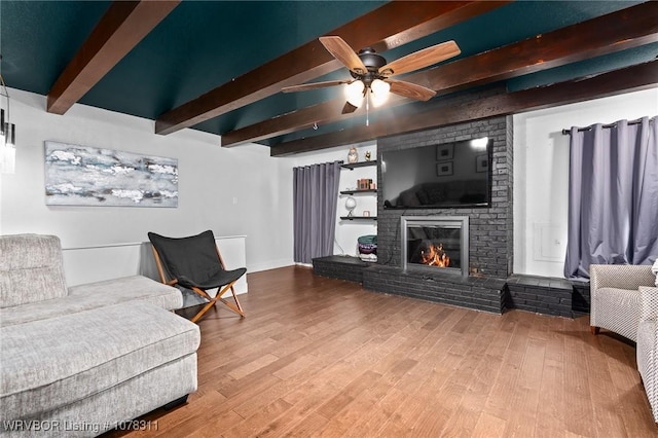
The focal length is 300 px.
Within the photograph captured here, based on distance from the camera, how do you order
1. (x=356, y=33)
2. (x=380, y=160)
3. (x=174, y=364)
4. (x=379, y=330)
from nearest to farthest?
(x=174, y=364), (x=356, y=33), (x=379, y=330), (x=380, y=160)

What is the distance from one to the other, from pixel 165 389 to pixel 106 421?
261 millimetres

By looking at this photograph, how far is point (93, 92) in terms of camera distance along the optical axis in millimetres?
3359

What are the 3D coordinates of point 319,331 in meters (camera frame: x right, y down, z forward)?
(-0.09, 1.03, 2.79)

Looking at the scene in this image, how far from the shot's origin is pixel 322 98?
141 inches

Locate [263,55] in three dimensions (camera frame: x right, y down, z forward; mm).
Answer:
(-557, -1399, 2600)

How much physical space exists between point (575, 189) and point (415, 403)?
313 centimetres

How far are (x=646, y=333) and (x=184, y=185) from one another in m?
5.14

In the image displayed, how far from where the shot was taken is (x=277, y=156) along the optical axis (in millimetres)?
6051

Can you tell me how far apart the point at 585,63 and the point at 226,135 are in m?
4.64

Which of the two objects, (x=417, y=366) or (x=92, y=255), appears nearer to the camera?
(x=417, y=366)

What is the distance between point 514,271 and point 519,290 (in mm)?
603

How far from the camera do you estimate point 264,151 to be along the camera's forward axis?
5.92 meters

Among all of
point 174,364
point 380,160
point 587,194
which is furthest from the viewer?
point 380,160

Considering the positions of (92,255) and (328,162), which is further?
(328,162)

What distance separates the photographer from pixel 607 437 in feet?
4.83

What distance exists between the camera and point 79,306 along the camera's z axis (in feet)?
7.28

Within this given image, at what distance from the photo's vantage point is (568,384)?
193 cm

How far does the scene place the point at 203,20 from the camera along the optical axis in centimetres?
214

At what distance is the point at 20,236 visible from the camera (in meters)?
2.43

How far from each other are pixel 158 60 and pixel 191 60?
11.3 inches

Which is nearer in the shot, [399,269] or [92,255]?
[92,255]

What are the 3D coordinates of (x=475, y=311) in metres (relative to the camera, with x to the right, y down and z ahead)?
(1.61, 1.01, 3.35)
